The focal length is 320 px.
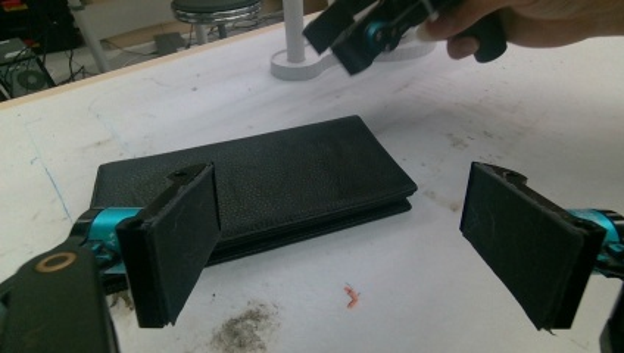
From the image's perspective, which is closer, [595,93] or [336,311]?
[336,311]

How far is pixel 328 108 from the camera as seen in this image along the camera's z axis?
303 mm

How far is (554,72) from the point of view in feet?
1.159

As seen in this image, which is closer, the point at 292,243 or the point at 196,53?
the point at 292,243

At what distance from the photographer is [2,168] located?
0.243 metres

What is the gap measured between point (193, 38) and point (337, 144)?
2.245 metres

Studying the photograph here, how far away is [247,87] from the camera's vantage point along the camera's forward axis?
338 millimetres

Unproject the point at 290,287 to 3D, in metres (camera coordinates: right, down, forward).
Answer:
(-0.011, 0.058, 0.166)

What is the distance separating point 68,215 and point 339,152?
0.599 ft

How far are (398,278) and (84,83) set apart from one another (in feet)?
1.287

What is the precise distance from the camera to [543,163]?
237 millimetres

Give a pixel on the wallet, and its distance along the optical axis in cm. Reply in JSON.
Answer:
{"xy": [256, 180], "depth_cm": 20.2}

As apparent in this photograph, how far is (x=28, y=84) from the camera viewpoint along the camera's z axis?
1.293 meters

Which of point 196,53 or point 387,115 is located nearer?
point 387,115

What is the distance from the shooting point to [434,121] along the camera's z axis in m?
0.282

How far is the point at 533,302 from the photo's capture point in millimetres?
72

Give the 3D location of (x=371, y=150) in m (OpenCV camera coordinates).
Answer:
(0.042, -0.018, 0.224)

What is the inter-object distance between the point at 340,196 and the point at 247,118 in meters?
0.142
